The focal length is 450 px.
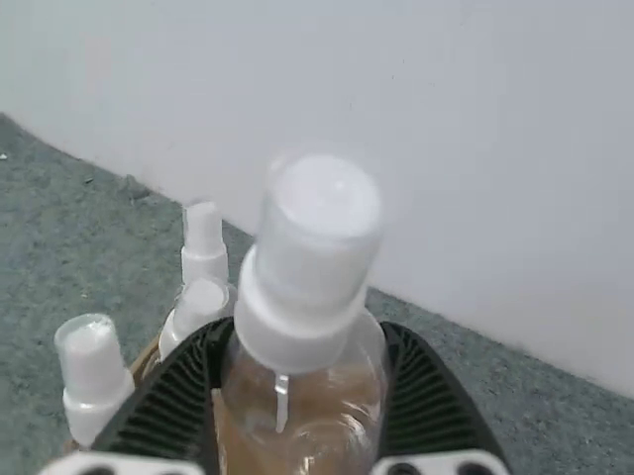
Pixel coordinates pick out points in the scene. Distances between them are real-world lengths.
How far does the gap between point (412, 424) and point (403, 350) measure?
2.3 cm

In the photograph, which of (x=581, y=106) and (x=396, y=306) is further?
(x=396, y=306)

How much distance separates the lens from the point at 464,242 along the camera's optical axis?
35.9 cm

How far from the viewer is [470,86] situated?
0.307 meters

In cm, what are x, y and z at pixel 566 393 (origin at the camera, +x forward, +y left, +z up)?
(34.9, -18.6, -12.1)

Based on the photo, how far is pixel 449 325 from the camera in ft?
1.279

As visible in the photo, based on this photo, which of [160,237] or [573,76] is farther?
[160,237]

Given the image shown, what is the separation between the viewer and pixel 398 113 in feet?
1.100

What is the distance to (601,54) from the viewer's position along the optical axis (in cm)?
26.8

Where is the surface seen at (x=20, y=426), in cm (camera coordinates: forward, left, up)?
(26.4, 18.2, -11.2)

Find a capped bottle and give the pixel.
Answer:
[308,248]

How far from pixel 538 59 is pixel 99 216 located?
0.392m

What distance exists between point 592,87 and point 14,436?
15.99 inches

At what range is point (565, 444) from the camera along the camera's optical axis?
0.311 meters

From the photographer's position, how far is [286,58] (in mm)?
353

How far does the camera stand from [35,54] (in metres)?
0.465

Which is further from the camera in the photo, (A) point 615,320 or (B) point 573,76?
(A) point 615,320

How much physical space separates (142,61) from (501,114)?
1.042 ft
